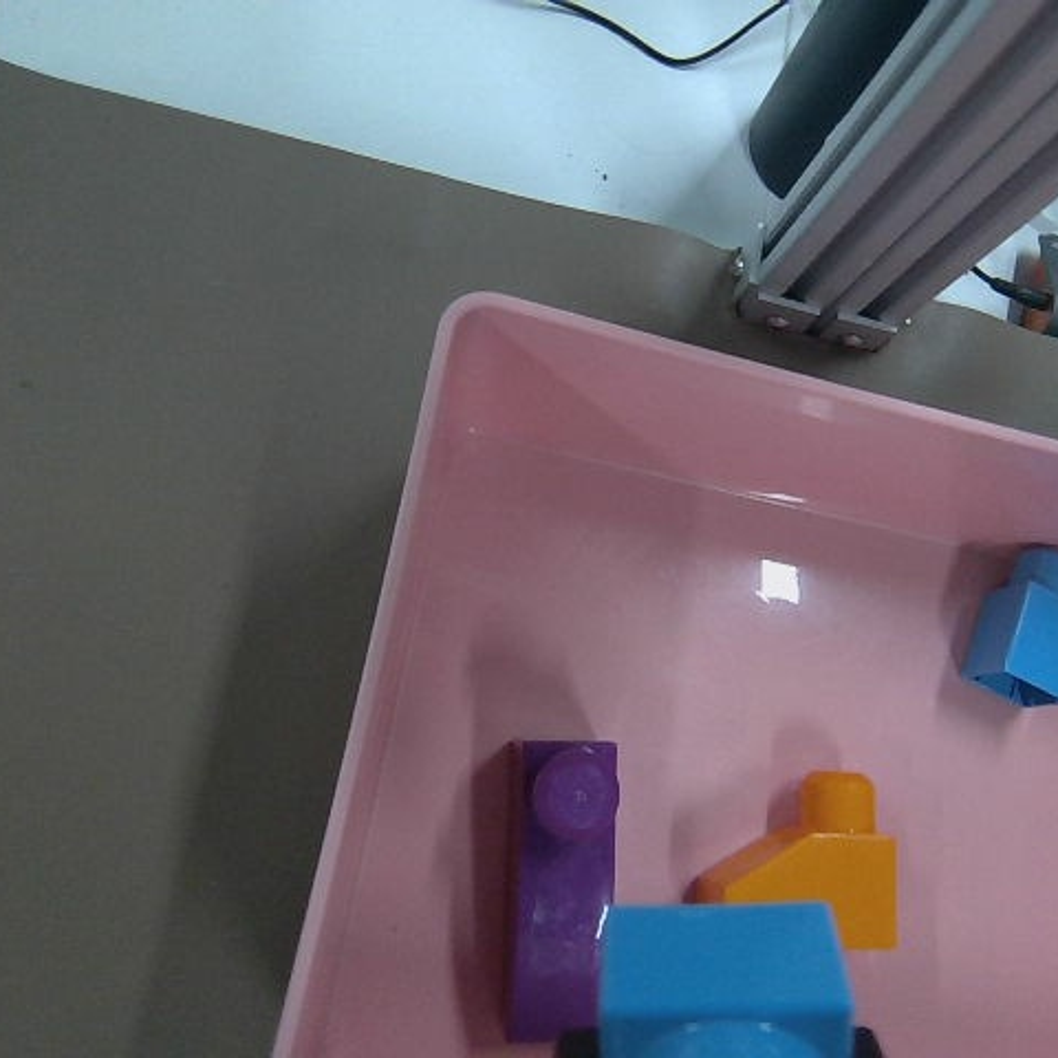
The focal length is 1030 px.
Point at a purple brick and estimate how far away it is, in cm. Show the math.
Pixel: (563, 781)
Opposite edges: (512, 890), (611, 893)
Size in the image = sqrt((611 - 512)^2 + (893 - 890)^2) = 99 px
True size ≈ 3.2 cm
Distance from the camera = focal length * true size / size in the image = 1030 * 3.2 / 99 = 33.3 cm
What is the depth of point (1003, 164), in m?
0.30
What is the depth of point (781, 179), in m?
0.55
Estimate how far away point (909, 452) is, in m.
0.34
